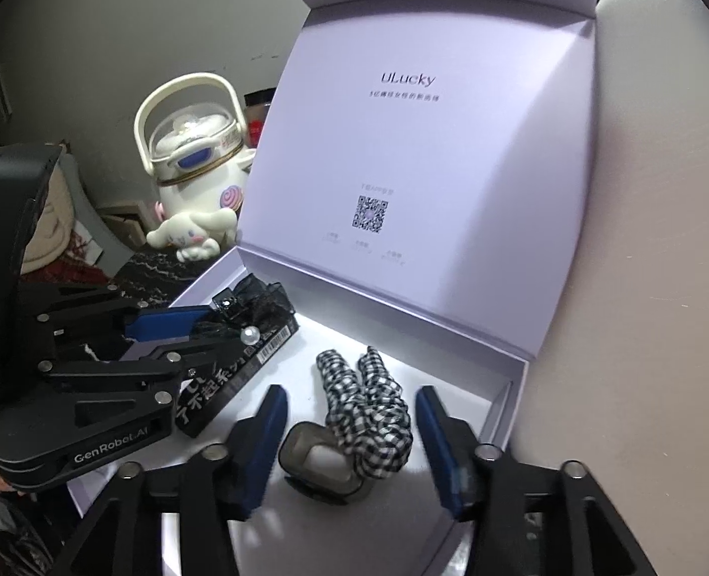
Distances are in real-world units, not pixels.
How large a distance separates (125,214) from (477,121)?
1059 mm

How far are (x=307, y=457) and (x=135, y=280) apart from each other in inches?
13.02

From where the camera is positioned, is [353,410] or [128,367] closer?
[128,367]

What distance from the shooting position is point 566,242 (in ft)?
0.403

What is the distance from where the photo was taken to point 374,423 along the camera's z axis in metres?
0.130

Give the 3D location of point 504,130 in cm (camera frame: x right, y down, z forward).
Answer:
(7.7, -8.3, 13.2)

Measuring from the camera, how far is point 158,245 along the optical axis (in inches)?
8.90

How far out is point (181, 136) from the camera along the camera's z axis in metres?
0.188

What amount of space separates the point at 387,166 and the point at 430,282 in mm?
69

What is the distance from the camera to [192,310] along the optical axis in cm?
16.3

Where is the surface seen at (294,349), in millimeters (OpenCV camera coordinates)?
(-44, 45, 221)

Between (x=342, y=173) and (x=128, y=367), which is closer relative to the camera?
(x=128, y=367)

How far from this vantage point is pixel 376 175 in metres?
0.169

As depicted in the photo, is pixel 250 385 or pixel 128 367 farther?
pixel 250 385

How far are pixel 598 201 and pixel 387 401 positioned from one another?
0.138m

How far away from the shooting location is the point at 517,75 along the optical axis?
0.402 feet

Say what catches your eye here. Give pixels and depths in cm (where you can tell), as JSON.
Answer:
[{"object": "small grey case", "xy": [318, 462], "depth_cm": 12.7}, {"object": "loop handle", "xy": [235, 103], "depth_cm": 21.1}, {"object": "black-and-white checked scrunchie", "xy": [373, 420], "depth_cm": 13.1}, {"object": "large pale rounded cushion", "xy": [659, 269]}, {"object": "open white gift box", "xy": [509, 395], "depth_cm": 14.3}]

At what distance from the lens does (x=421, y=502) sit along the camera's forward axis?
0.460 feet
